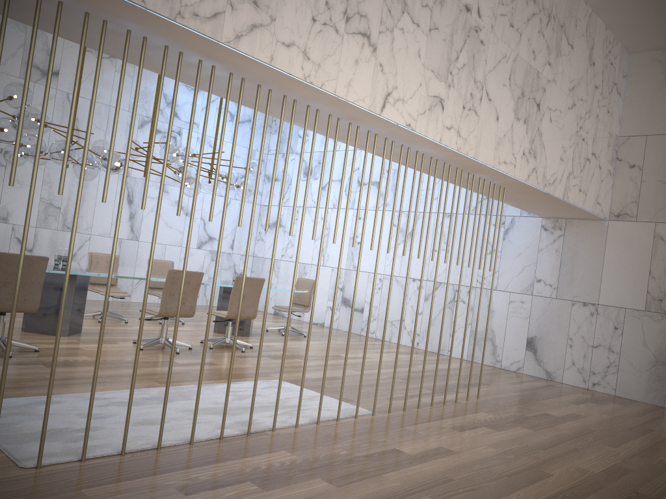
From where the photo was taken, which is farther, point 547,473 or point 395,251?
point 395,251

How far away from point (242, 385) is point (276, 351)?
2386mm

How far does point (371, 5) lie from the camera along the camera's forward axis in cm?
432

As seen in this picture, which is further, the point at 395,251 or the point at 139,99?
the point at 139,99

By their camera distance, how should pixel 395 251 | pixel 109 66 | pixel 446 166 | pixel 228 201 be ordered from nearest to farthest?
pixel 395 251, pixel 446 166, pixel 109 66, pixel 228 201

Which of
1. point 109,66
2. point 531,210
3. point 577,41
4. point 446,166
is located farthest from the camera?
point 109,66

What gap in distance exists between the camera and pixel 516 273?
937cm

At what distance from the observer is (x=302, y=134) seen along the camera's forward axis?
13.2m

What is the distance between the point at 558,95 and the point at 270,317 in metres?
7.63

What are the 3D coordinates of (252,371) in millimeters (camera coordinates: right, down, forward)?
(-891, 1359, 6395)

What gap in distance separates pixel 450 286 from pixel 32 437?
7737 mm

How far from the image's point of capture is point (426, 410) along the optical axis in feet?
18.6

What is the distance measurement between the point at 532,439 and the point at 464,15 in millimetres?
3861

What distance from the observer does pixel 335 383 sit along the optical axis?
638cm

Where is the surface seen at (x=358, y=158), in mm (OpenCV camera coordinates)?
(520, -1885, 11983)

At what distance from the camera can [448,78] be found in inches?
202

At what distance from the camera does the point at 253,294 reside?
7732 mm

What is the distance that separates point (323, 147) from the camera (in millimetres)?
12708

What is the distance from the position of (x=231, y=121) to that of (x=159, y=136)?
6.20 feet

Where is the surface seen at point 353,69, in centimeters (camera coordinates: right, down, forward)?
(15, -132, 423)

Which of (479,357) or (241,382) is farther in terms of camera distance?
(479,357)

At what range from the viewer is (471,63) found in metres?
5.39

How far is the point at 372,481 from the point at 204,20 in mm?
2924
